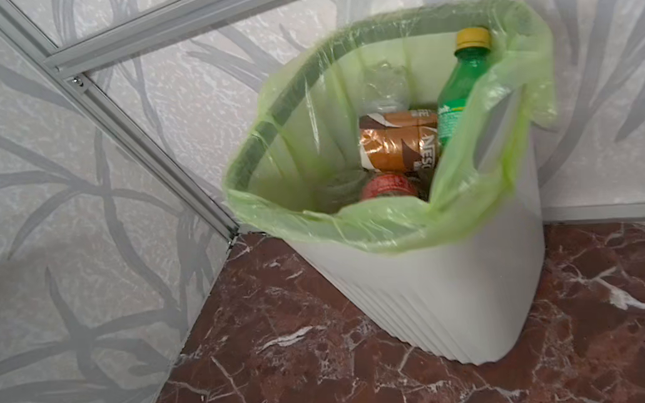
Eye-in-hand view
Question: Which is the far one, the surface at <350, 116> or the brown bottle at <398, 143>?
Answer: the surface at <350, 116>

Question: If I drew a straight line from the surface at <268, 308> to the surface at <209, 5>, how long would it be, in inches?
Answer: roughly 16.9 in

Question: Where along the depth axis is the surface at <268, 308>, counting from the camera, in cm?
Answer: Around 71.9 cm.

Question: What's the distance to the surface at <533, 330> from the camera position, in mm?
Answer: The surface at <533, 330> sits about 467 mm away.

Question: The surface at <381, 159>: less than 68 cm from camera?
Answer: yes

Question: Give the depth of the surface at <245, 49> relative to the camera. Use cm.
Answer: Somewhere near 57.1 cm.

